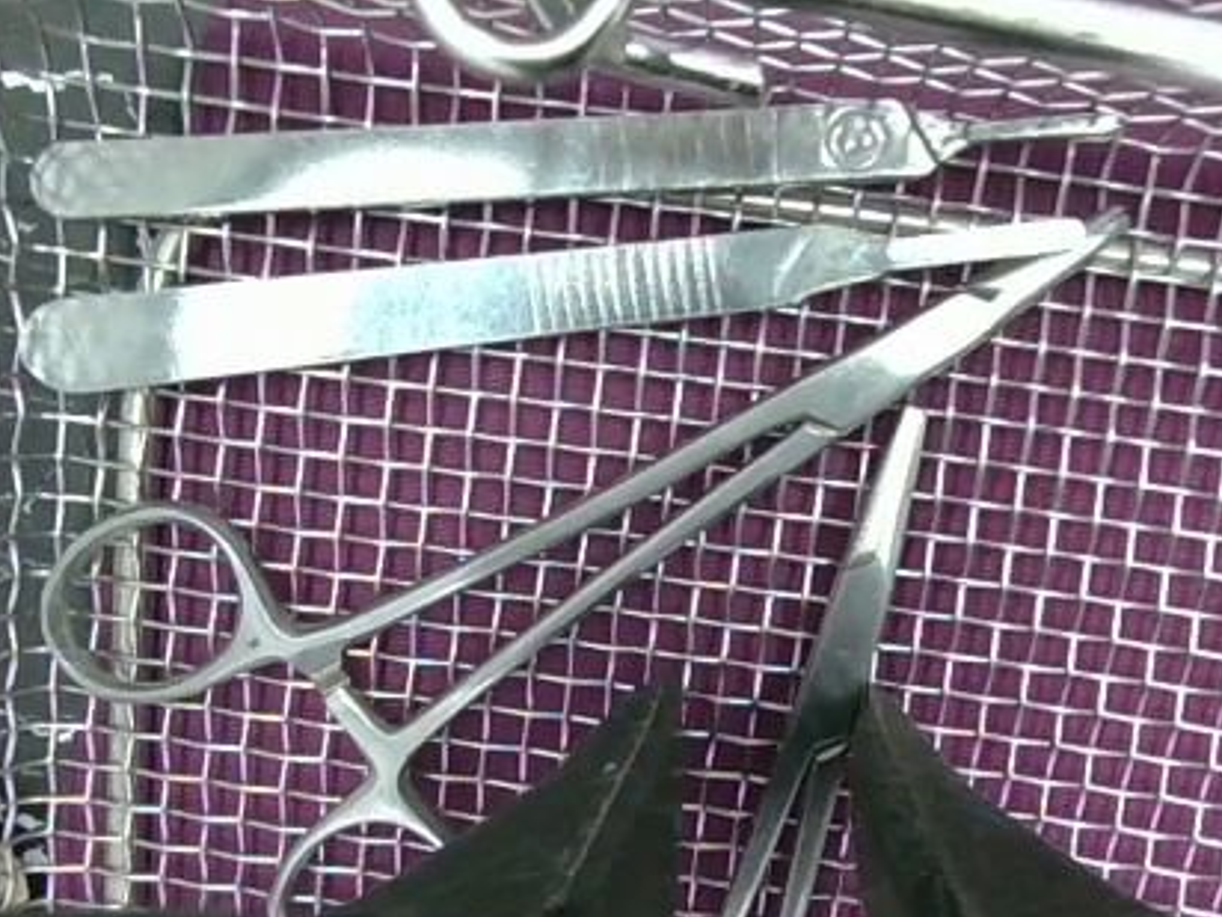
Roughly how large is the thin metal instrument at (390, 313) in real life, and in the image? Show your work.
True size ≈ 12.7 cm
Endpoints: (21, 351), (1063, 246)
Size in the image = √((1063 - 21)² + (351 - 246)²) = 1047 px
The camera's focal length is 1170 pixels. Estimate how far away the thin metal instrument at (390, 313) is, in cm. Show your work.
Depth = focal length × true size / size in the image = 1170 × 12.7 / 1047 = 14.2 cm
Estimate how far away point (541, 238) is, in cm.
14.2
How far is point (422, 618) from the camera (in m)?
0.15
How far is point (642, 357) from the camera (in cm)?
14.2
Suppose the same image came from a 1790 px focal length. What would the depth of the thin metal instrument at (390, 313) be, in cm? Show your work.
Depth = focal length × true size / size in the image = 1790 × 12.7 / 1047 = 21.7 cm
